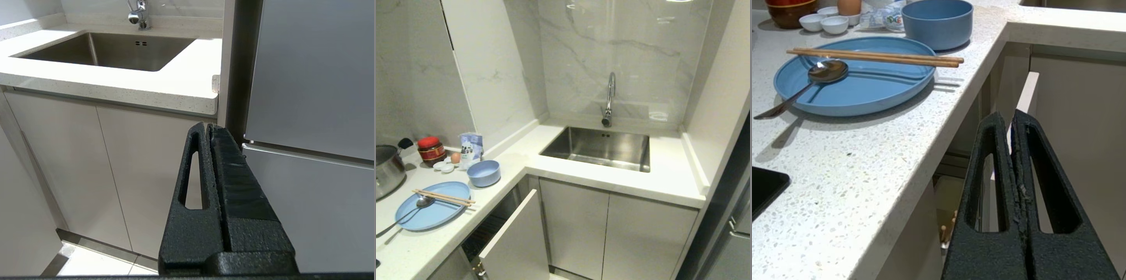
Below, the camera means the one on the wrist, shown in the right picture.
Report the point-to-point distance between the pale-blue bowl @ <937, 22> and point <1101, 108>.
a: 70.9 cm
b: 39.9 cm
b
Quick one: depth of the pale-blue oval plate @ <861, 84>?
a: 27.2 cm
b: 49.9 cm
c: 14.8 cm
b
Nearer to camera: the pale-blue bowl @ <937, 22>, or point <771, 143>?
a: point <771, 143>
b: the pale-blue bowl @ <937, 22>
a
depth check: point <872, 226> beyond the silver spoon @ <814, 78>?
a: No
b: Yes
a
Judging from the image, how far is the silver spoon @ <814, 78> from point <781, 128>?
a: 15.6 cm
b: 40.6 cm
c: 9.7 cm
d: 25.2 cm
c
